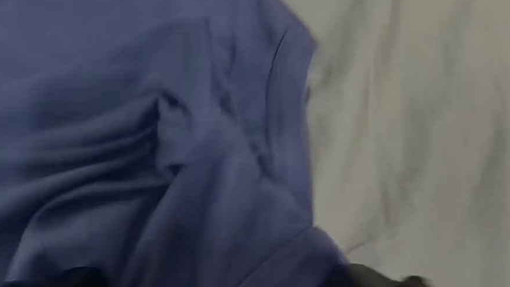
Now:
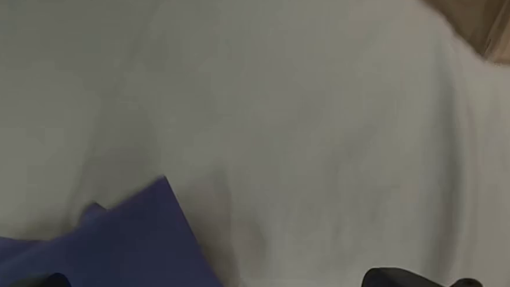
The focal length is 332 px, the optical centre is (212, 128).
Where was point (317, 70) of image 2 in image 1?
out of view
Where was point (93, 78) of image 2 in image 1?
out of view
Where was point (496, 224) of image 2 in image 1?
out of view
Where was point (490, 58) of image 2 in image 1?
out of view
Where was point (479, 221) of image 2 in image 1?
out of view
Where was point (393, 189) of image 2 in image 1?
out of view
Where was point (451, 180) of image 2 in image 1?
out of view
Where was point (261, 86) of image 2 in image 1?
out of view
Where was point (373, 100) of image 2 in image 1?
out of view
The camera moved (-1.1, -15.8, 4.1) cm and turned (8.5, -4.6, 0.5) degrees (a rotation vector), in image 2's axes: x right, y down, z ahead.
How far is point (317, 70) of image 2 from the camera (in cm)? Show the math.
In image 1: out of view, so can't triangulate
Depth by eye ≈ 27.7 cm
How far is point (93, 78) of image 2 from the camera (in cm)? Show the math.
In image 1: out of view, so can't triangulate
Depth by eye ≈ 28.4 cm
